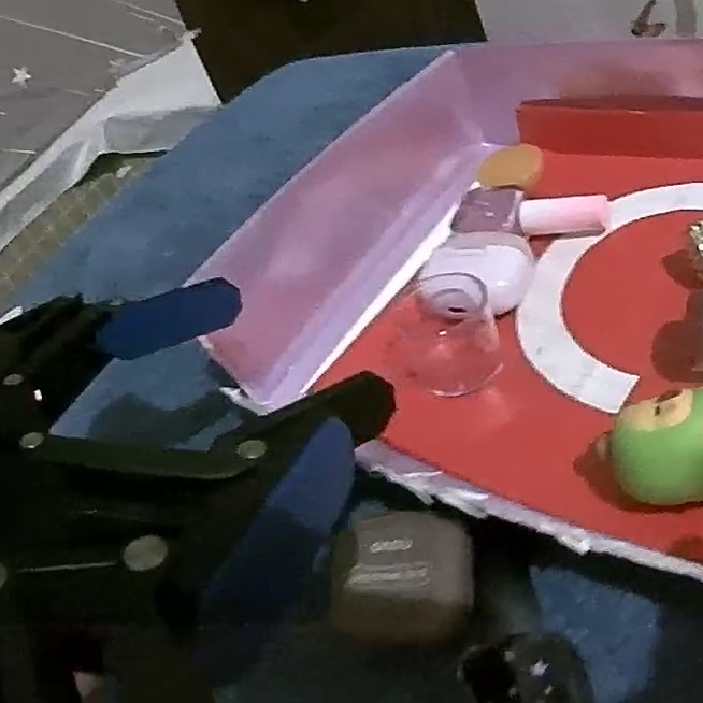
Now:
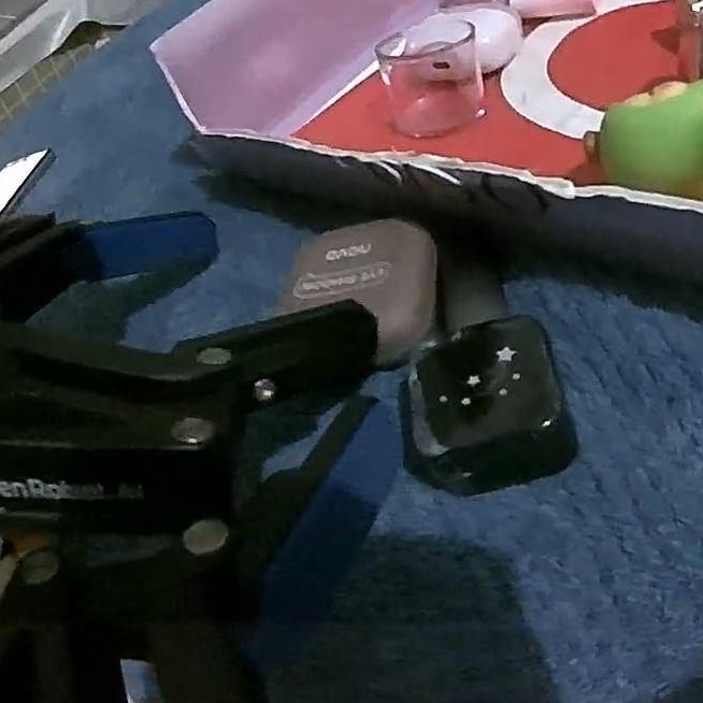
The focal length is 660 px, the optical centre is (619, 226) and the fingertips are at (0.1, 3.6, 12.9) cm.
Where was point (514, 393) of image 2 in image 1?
[549, 702]
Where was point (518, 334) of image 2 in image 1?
[549, 648]
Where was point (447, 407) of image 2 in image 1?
out of view
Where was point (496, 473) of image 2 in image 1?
out of view
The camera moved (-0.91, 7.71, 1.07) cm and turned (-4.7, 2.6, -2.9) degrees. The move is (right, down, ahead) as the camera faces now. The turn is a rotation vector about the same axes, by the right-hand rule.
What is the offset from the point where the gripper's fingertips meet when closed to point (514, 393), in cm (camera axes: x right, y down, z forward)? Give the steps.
Same point in image 1: (549, 702)
Lens distortion: too large to triangulate
Depth by eye ≈ 13.8 cm
Right of the camera ≈ -2.3 cm
Down from the camera ≈ 3.6 cm
From the fingertips = (right, down, depth) - fingertips = (-2.3, 3.6, 13.8) - (0.1, 3.6, 12.9) = (-2.4, 0.0, 0.9) cm
Between the fingers? maybe
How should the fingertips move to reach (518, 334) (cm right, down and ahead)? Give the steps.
Same point in image 1: (549, 648)
Lens distortion: too large to triangulate
Depth by eye ≈ 15.0 cm
Right of the camera = (x - centre x) · depth / focal length = (518 - 619) · 15.0 / 660 = -2.3 cm
Down from the camera = (y - centre y) · depth / focal length = (334 - 226) · 15.0 / 660 = 2.5 cm
From the fingertips = (right, down, depth) - fingertips = (-2.3, 2.5, 15.0) - (0.1, 3.6, 12.9) = (-2.4, -1.1, 2.1) cm
Between the fingers? no
